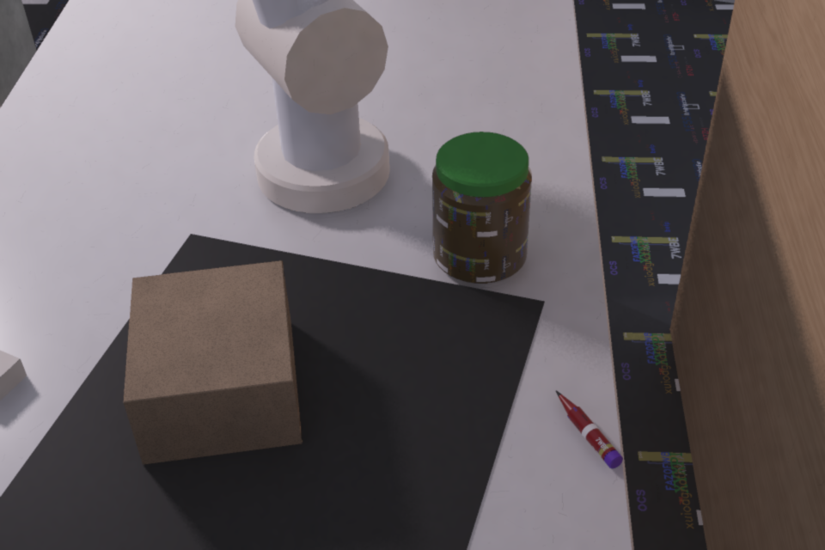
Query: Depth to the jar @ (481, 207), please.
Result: 917 millimeters.
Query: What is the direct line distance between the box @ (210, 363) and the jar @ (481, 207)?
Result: 271 millimeters.
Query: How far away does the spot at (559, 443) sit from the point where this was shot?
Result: 842 millimeters.
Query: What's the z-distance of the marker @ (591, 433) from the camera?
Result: 833 millimeters.
